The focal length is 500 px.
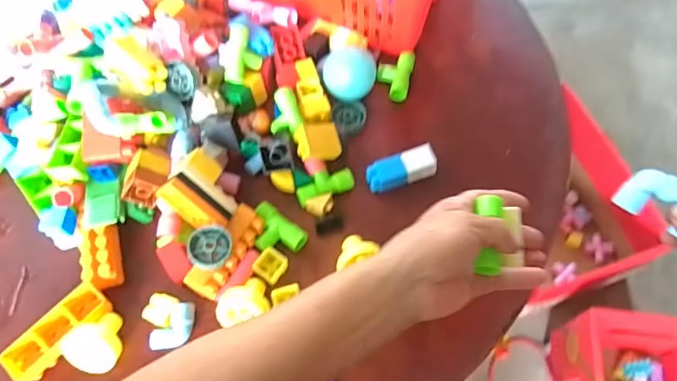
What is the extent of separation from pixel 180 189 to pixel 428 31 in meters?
0.367

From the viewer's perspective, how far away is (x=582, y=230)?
3.606ft

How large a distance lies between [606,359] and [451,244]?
872mm

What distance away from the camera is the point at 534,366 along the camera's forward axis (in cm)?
96.6

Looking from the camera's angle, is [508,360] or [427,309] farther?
[508,360]

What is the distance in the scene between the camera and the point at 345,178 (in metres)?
0.513

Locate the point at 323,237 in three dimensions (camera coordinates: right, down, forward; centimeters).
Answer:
(-1.5, 4.6, 49.2)

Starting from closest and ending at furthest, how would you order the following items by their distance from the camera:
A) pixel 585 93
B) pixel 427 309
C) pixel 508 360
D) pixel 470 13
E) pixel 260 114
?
1. pixel 427 309
2. pixel 260 114
3. pixel 470 13
4. pixel 508 360
5. pixel 585 93

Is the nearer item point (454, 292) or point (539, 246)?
point (454, 292)

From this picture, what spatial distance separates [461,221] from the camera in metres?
0.329

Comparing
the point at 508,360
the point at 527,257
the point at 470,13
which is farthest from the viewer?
the point at 508,360

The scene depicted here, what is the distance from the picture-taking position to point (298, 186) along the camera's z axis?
506 millimetres

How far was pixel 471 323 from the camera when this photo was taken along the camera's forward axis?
1.448ft

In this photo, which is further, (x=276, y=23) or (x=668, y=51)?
(x=668, y=51)

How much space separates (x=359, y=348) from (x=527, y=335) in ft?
2.632

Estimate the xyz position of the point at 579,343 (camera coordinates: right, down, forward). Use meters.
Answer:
(0.405, 0.257, 0.838)

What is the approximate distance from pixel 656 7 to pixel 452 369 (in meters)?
1.435

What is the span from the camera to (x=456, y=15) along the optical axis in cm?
63.5

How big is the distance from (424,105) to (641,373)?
0.733 m

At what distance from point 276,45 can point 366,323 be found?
0.371 metres

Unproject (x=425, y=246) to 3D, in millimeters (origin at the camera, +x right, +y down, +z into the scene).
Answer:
(55, 35, 313)

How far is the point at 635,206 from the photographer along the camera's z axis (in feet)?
1.182

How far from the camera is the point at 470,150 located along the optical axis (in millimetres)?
542
